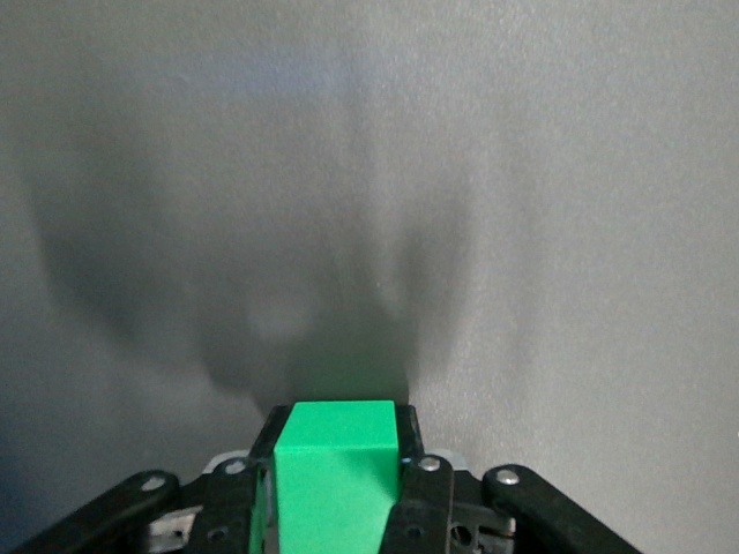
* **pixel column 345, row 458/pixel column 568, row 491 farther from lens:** Pixel column 568, row 491
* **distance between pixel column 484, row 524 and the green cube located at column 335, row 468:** 4.1 centimetres
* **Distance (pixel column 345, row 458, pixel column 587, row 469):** 10.2 centimetres
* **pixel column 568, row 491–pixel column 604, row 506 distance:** 1.6 centimetres
